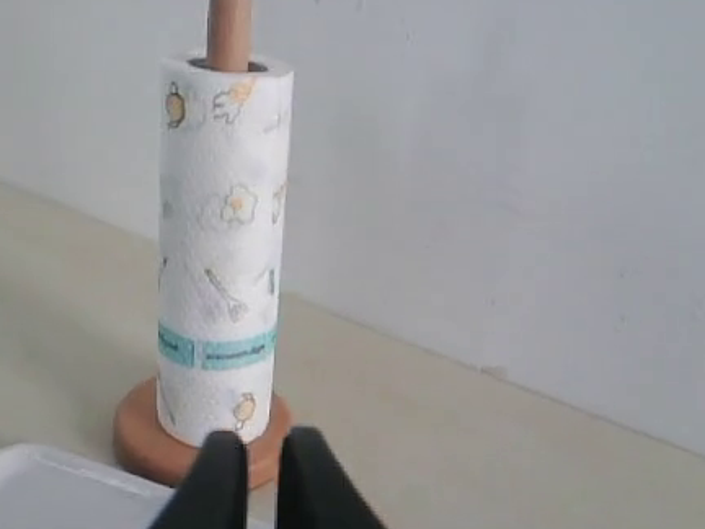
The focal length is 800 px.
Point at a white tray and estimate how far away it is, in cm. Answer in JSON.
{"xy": [33, 526], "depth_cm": 49.1}
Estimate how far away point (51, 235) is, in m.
0.901
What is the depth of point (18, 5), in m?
0.907
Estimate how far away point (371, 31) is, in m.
0.665
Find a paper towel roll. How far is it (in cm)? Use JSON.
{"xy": [226, 121], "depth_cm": 44.7}
